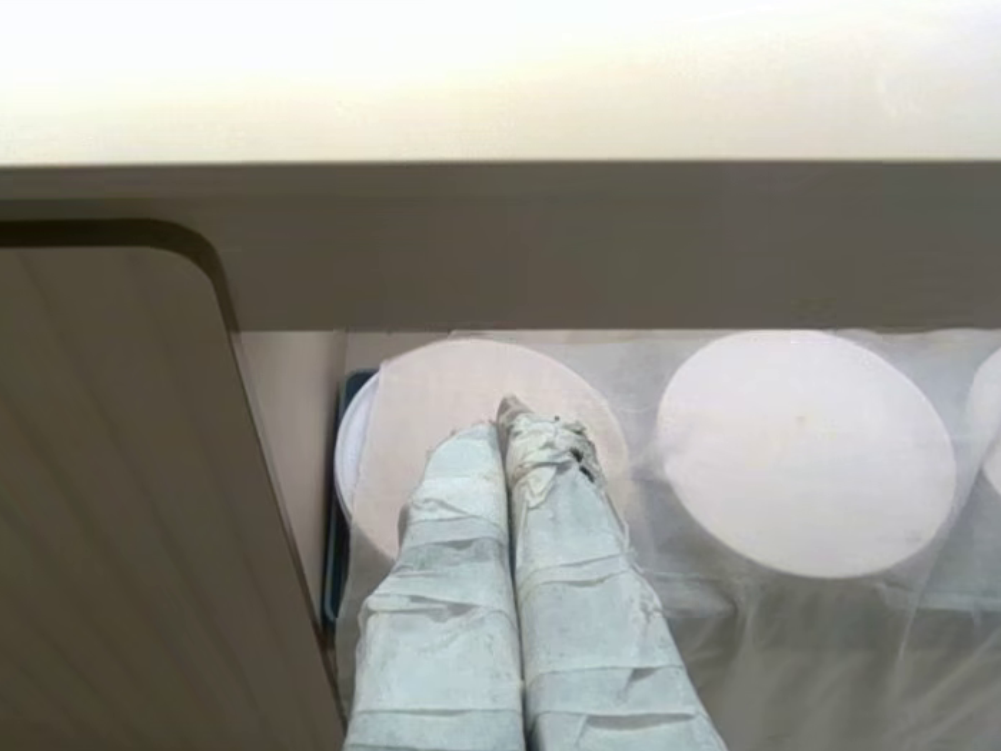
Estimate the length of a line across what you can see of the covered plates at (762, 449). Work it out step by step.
Real size ≈ 24.7 cm
Edges: (655, 440), (957, 467)
Apparent size = √((957 − 655)² + (467 − 440)²) = 303 px
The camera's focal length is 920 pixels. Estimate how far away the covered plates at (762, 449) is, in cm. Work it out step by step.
Distance = focal length × real size ÷ apparent size = 920 × 24.7 ÷ 303 = 75.0 cm
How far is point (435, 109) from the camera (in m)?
0.34
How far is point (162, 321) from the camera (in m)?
0.39
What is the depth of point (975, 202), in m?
0.34
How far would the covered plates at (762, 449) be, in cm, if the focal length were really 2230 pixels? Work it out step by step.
Distance = focal length × real size ÷ apparent size = 2230 × 24.7 ÷ 303 = 181.8 cm
